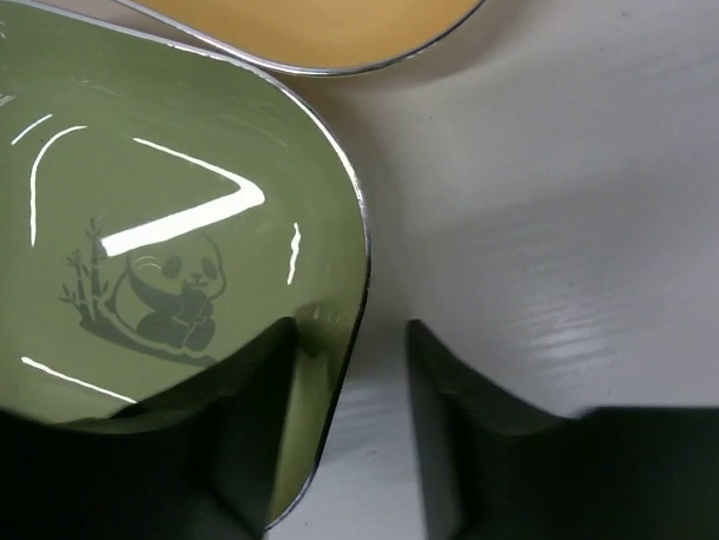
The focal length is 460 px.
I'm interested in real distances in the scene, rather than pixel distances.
1. What's the length of the vector from the spot at pixel [594, 208] to the spot at pixel [475, 129]? Use a full sentence.
From the spot at pixel [594, 208] to the spot at pixel [475, 129] it is 0.044 m.
2. Is the gap between the camera and the spot at pixel [338, 514] smaller than 0.27 m? Reply YES or NO.
YES.
3. camera to the spot at pixel [353, 331] distance pls
Use a full sentence.
The spot at pixel [353, 331] sits 0.152 m from the camera.
4. Estimate the camera's range to the spot at pixel [456, 202]. Use a full sentence.
From the lens, the spot at pixel [456, 202] is about 0.145 m away.
5. Based on this photo, what's the distance between the spot at pixel [450, 168] and the spot at pixel [13, 17]? Use a full sentence.
The estimated distance from the spot at pixel [13, 17] to the spot at pixel [450, 168] is 0.139 m.
6. From this vantage point, how far off is the spot at pixel [450, 168]? Use a full sentence.
Relative to the camera, the spot at pixel [450, 168] sits at a depth of 0.143 m.
7. The spot at pixel [13, 17] — depth? Use a full sentence.
Seen from the camera, the spot at pixel [13, 17] lies at a depth of 0.139 m.
